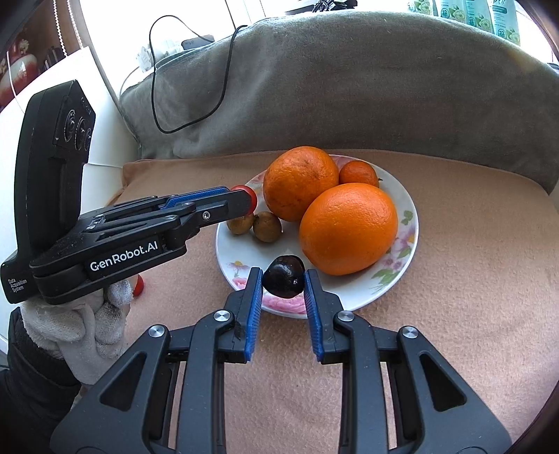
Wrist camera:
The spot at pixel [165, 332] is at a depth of 6.3 centimeters.
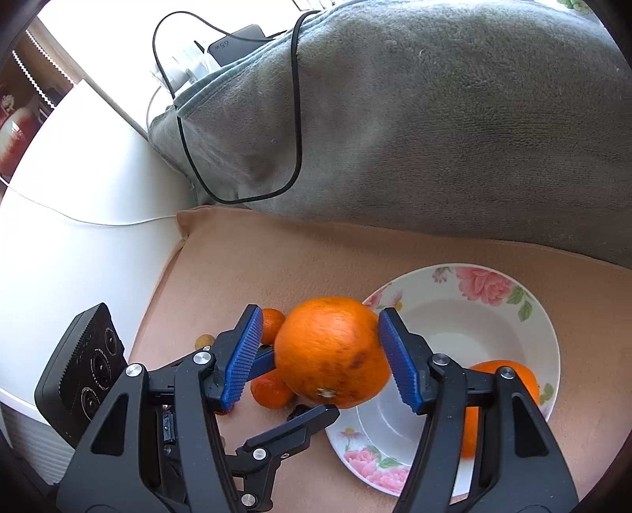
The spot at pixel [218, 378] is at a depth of 6.8 centimeters.
